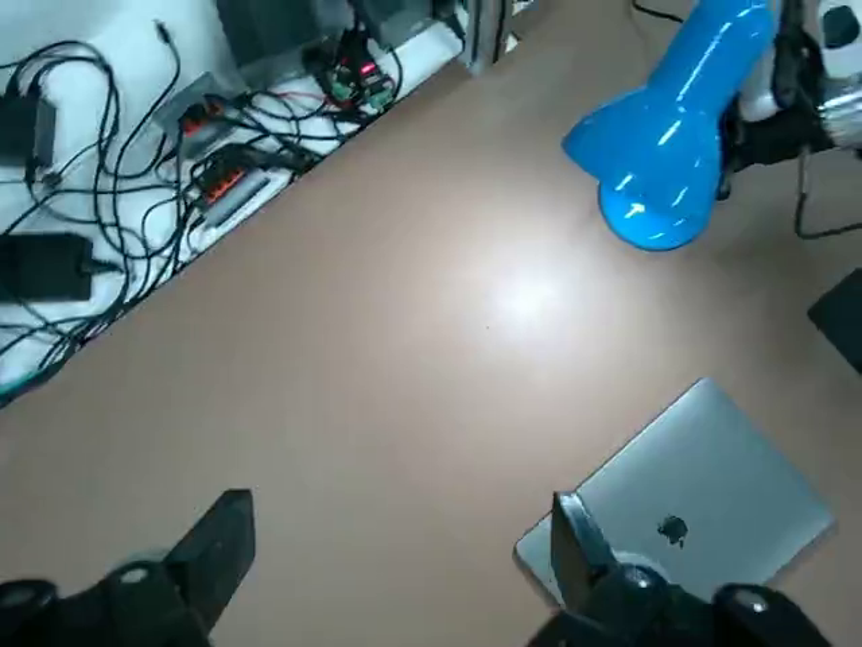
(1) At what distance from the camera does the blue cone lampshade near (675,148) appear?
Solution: approx. 328 millimetres
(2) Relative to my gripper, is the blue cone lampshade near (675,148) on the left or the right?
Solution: right
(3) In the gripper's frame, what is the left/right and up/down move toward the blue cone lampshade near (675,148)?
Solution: right 158 millimetres, then up 142 millimetres
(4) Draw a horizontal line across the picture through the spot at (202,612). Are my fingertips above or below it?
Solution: above
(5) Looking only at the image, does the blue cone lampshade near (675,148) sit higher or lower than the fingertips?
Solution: higher
